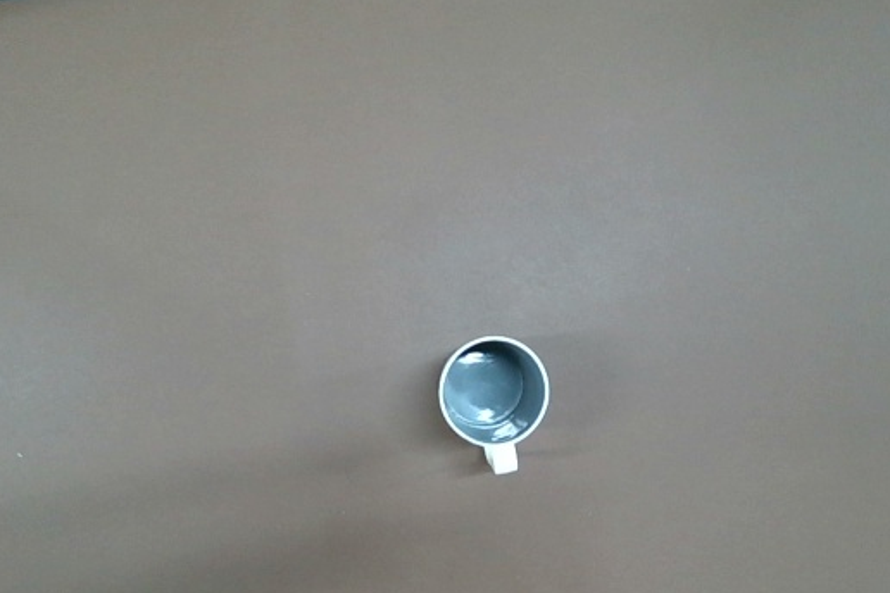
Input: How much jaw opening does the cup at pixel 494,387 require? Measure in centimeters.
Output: I'd estimate 9.7 centimeters.
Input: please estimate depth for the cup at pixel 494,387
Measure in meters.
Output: It's 0.593 meters away.
